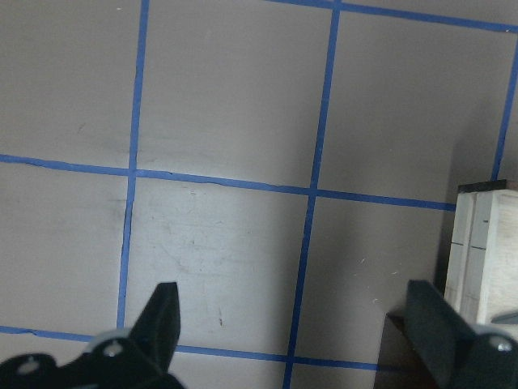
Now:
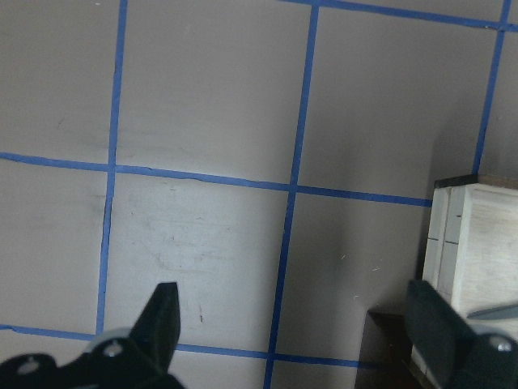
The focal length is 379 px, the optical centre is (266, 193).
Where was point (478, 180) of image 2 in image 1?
[507, 186]
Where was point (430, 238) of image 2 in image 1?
[454, 243]
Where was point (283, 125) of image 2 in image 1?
[303, 129]
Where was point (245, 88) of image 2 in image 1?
[266, 93]
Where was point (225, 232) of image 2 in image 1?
[245, 236]
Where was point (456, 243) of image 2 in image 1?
[483, 248]
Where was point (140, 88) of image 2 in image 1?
[161, 93]
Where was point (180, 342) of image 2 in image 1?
[200, 345]
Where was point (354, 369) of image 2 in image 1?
[374, 372]
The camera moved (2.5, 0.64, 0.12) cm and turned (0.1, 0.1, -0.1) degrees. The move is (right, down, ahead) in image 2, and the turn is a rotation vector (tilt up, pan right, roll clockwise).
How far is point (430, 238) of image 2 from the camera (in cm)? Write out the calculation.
Match in image 1: (454, 243)
Lens distortion: small
With the camera's turn undone = (454, 243) rotated by (-0.1, -0.1, 0.1) degrees = (453, 244)
Parallax in x = 453 - 430 = 23 px
Pixels from centre = 453 - 266 = 187 px
Depth = (focal length · move right - pixels from centre · move ahead) / parallax = (379 · 2.5 - 187 · 0.12) / 23 = (947.5 - 22.44) / 23 = 925.06 / 23 = 40.2 cm
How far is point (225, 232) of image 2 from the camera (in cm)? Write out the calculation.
Match in image 1: (245, 236)
Lens distortion: small
With the camera's turn undone = (245, 236) rotated by (-0.1, -0.1, 0.1) degrees = (244, 237)
Parallax in x = 244 - 225 = 19 px
Pixels from centre = 244 - 266 = -22 px
Depth = (focal length · move right - pixels from centre · move ahead) / parallax = (379 · 2.5 - (-22) · 0.12) / 19 = (947.5 - (-2.64)) / 19 = 950.14 / 19 = 50.0 cm
